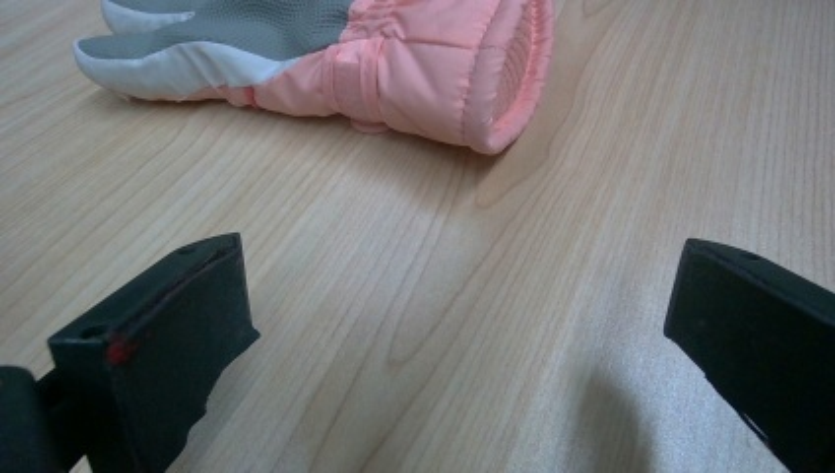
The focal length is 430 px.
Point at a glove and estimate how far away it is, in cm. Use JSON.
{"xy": [428, 67], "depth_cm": 13.3}
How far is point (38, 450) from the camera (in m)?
0.046
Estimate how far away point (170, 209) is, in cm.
15.4
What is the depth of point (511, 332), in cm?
11.8
